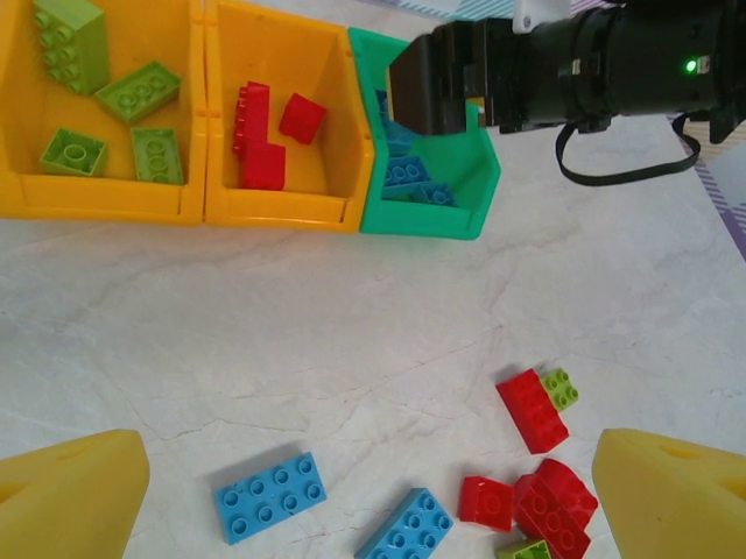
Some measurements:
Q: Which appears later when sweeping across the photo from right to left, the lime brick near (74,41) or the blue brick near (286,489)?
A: the lime brick
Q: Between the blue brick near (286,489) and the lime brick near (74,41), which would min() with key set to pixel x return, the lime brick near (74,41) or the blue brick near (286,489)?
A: the lime brick
